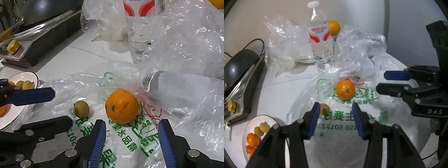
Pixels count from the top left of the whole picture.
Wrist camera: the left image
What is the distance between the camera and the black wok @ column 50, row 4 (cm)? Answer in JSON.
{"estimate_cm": 42.5}
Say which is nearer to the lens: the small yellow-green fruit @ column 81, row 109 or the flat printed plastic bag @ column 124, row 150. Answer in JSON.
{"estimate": "flat printed plastic bag"}
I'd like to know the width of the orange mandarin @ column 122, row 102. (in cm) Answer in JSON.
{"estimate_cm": 4.5}
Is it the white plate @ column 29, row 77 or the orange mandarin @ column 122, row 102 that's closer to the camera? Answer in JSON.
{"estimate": "orange mandarin"}
